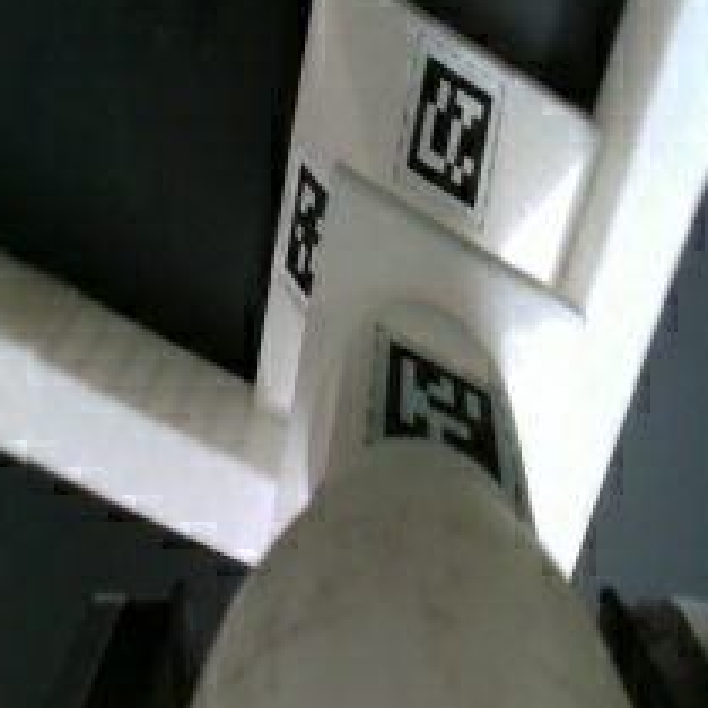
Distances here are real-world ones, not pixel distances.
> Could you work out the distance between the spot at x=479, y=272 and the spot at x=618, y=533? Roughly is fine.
~123 mm
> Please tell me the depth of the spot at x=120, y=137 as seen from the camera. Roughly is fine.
~176 mm
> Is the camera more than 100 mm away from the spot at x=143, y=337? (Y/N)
Y
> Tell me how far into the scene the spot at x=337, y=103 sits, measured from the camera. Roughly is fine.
~157 mm
